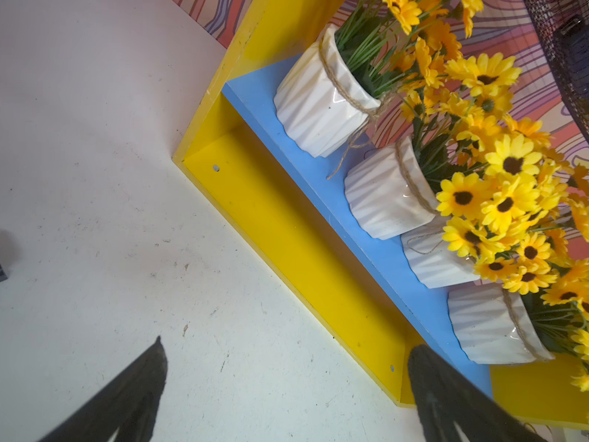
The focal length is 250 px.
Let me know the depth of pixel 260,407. 27.8 cm.
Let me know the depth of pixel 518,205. 19.4 cm.
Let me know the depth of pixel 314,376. 33.9 cm.
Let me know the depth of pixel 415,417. 44.2 cm.
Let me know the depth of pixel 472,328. 32.8 cm.
